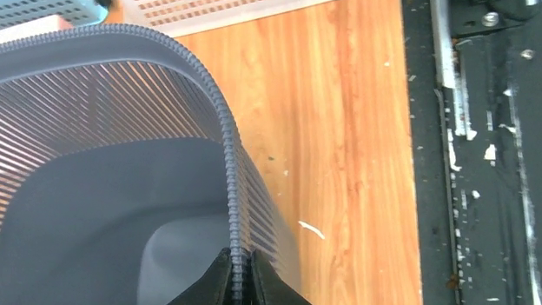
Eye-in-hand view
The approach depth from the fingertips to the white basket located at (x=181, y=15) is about 413 millimeters.
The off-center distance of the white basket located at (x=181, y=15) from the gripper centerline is 86 millimeters left.
